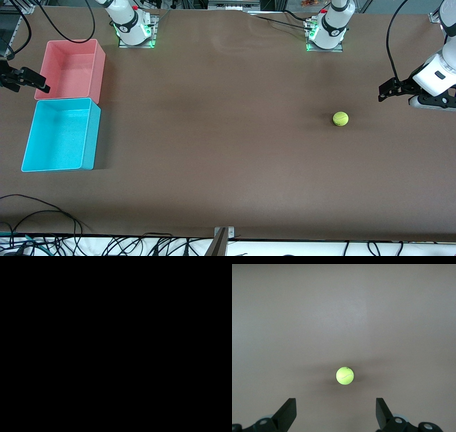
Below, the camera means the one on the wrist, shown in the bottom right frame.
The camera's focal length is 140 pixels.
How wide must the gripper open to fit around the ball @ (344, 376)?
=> 2.8 inches
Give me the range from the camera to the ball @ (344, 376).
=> 20.7 inches
